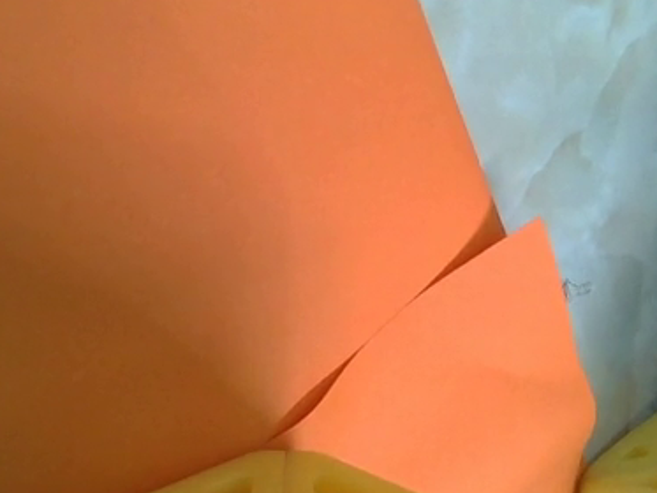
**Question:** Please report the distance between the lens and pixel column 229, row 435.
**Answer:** Approximately 8.5 cm

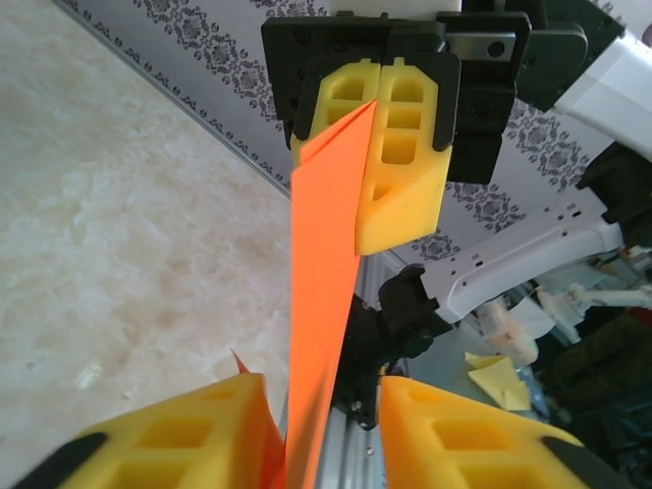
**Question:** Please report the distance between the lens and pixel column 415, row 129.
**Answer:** Approximately 11.0 cm

